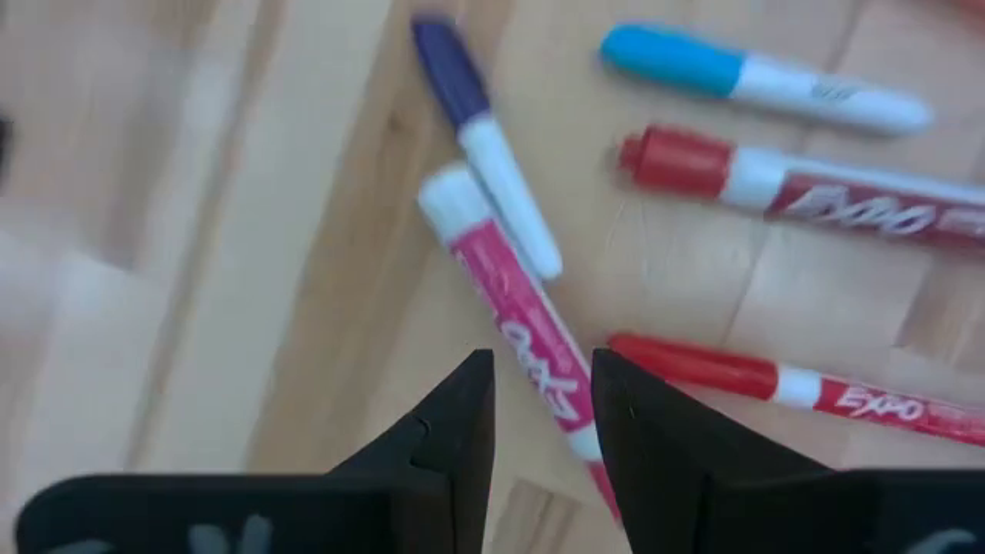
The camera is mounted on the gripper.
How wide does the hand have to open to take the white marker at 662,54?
Around 0.012 metres.
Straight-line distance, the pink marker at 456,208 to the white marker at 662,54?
Around 0.071 metres.
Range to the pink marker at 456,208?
Around 0.139 metres.
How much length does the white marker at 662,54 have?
Around 0.091 metres.
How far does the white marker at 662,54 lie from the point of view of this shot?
Around 0.136 metres.
